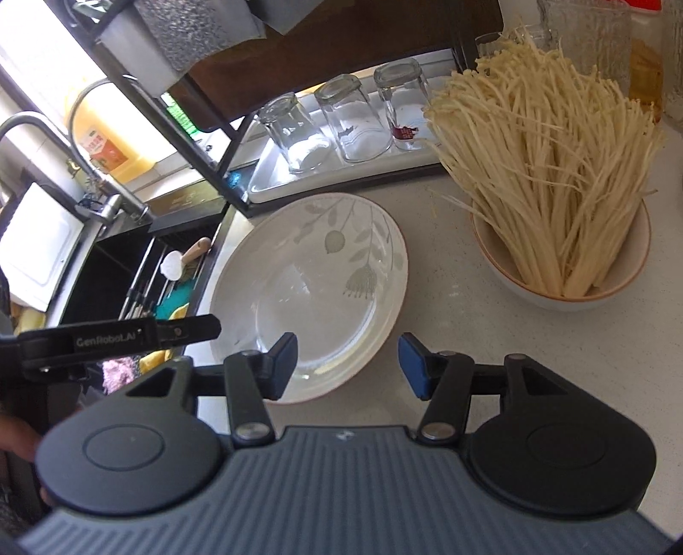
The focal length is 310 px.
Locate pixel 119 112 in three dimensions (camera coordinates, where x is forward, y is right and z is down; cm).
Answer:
(48.2, -47.9, -31.8)

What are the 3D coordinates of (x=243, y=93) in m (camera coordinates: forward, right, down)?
(0.332, -0.126, -0.206)

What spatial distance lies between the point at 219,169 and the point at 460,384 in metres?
0.343

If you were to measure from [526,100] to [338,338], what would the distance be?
0.213 meters

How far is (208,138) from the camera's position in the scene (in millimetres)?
405

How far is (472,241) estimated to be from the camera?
0.240 meters

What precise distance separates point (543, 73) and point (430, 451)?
0.194m

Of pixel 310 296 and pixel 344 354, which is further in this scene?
pixel 310 296

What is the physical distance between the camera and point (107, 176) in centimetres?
49.0

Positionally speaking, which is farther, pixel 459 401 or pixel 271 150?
pixel 271 150

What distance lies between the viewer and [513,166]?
147mm

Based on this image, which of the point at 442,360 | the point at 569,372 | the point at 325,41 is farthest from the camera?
the point at 325,41

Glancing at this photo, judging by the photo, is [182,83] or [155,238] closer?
[182,83]

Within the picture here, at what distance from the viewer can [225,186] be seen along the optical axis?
0.340 metres

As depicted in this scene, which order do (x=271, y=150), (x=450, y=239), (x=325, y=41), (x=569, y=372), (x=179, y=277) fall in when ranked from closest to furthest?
(x=569, y=372)
(x=450, y=239)
(x=325, y=41)
(x=271, y=150)
(x=179, y=277)

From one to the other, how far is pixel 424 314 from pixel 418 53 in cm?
26.1

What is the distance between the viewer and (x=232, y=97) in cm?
33.4

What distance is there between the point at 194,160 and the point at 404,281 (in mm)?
252

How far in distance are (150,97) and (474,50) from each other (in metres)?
0.290

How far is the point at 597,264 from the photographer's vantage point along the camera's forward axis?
0.140 meters

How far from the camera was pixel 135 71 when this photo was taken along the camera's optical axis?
20.5cm

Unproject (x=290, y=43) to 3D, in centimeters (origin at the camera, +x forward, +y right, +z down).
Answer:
(27.7, -6.0, -23.5)

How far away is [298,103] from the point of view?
32.4 centimetres
